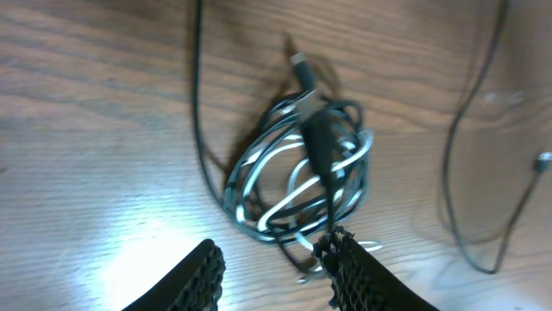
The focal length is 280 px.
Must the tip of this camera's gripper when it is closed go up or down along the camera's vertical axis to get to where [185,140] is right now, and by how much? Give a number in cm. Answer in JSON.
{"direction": "up", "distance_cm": 4.5}

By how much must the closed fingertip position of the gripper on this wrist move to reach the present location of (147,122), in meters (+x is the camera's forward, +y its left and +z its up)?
(0.093, 0.087, 0.056)

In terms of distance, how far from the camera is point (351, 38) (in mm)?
243

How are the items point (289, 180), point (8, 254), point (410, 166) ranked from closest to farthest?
point (8, 254) < point (289, 180) < point (410, 166)

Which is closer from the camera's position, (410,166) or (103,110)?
(103,110)

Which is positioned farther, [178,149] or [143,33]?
[178,149]

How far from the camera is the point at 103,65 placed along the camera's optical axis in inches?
6.73

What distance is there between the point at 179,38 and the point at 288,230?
0.172 m

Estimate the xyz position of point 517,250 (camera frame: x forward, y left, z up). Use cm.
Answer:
(47.3, -40.8, -16.0)

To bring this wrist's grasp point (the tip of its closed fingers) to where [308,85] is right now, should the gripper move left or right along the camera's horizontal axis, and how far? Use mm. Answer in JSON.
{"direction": "right", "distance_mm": 25}

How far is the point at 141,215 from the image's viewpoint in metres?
0.199

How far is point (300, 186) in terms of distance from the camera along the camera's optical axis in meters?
0.246

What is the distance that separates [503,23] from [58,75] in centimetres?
44.3

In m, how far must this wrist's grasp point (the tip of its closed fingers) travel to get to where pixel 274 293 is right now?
0.197

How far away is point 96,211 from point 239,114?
11.8 cm

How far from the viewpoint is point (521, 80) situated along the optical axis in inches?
14.60

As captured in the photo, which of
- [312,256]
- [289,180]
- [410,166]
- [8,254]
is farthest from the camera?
[410,166]

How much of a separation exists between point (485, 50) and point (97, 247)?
434mm

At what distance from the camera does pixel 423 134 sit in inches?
12.17

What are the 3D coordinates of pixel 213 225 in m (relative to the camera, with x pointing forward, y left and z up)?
(0.225, 0.052, -0.056)

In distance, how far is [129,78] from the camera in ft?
0.584

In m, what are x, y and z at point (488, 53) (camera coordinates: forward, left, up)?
(0.329, -0.250, 0.121)

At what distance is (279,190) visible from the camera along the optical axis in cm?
24.4

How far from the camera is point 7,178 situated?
0.533 ft

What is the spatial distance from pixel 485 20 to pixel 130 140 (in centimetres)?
38.4

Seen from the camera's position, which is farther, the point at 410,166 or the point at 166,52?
the point at 410,166

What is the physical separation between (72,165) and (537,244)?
699 mm
